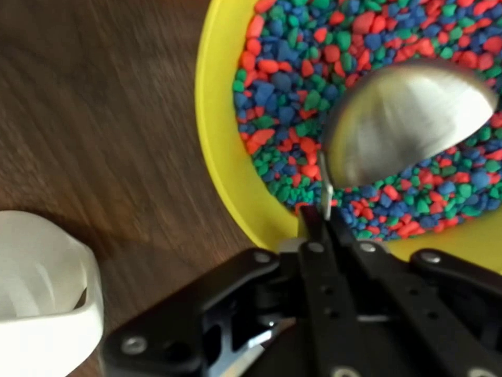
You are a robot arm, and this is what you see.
Q: Measured side to side, is the silver ladle larger than 7 cm? True or false?
A: False
